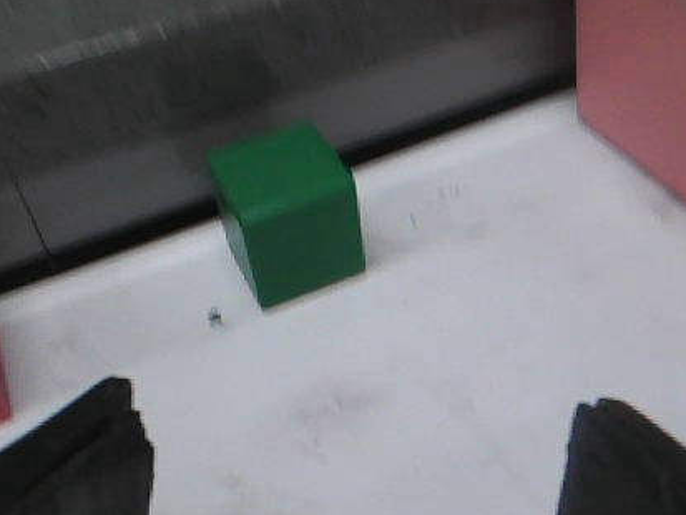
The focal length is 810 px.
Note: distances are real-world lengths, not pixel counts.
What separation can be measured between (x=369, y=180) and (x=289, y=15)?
0.095 metres

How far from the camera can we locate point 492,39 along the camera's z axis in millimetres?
392

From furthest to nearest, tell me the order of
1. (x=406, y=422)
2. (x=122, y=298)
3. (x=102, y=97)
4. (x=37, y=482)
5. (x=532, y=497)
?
(x=122, y=298) > (x=102, y=97) > (x=406, y=422) > (x=532, y=497) > (x=37, y=482)

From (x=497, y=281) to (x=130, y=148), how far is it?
0.166 meters

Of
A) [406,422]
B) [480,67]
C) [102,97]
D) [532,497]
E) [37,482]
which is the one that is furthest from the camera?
[480,67]

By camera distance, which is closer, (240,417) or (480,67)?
(240,417)

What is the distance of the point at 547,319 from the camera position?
325 millimetres

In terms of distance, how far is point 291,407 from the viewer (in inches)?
11.98

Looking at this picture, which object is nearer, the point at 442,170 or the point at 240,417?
the point at 240,417

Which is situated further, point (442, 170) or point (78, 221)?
point (442, 170)

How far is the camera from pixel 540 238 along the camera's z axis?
0.360 meters

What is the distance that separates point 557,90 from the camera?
0.436 meters

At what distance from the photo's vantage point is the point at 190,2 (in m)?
0.339

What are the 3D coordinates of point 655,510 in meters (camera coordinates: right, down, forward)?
(0.034, 0.028, 0.088)

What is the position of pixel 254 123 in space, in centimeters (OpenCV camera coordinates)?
(-3.9, -6.0, 36.8)

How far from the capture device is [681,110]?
0.333 m

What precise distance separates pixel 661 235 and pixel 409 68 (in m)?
0.138

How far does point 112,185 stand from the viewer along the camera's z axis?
0.359 meters

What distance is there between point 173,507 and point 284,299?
99 mm

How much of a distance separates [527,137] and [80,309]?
23.2 centimetres

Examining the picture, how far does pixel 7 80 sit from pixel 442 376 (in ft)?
0.649

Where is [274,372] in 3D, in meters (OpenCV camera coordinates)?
(-0.026, 0.045, 0.318)

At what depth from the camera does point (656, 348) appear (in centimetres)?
30.8
